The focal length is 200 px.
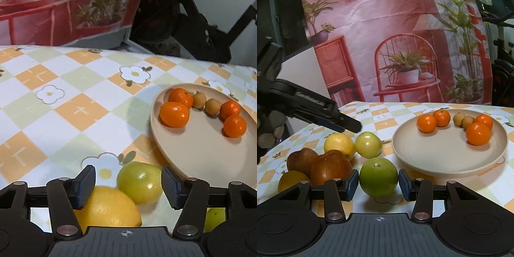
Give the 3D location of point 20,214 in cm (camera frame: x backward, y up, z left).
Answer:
(-6.5, -3.3, 4.1)

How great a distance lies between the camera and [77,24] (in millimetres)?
867

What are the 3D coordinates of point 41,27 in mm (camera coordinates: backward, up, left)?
(-718, 416, 359)

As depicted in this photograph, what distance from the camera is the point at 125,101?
0.306 m

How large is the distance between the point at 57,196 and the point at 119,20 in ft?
3.877

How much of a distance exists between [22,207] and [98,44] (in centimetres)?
114.3

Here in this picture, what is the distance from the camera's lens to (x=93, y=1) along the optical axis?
83.7 centimetres

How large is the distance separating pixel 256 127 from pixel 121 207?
0.873 feet

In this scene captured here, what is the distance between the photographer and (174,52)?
136.5cm

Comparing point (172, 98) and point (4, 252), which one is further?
point (172, 98)

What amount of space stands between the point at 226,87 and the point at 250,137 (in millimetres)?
151

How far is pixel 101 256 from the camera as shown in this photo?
0.051 meters

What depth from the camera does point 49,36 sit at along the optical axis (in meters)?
0.785

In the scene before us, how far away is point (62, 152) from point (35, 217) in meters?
0.083

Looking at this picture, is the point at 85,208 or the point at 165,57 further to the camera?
the point at 165,57

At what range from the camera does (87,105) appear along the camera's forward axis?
0.935 feet

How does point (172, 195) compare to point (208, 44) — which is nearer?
point (172, 195)

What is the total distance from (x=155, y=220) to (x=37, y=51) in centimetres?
35.6

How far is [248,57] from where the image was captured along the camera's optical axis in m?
1.163

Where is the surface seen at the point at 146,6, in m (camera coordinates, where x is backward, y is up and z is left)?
(-1.134, 0.778, -0.117)

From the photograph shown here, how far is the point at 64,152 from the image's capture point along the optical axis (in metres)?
0.230

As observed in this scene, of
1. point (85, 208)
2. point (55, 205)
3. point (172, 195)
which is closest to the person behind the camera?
point (55, 205)

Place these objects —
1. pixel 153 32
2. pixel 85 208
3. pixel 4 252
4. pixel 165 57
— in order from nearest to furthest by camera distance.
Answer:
pixel 4 252
pixel 85 208
pixel 165 57
pixel 153 32
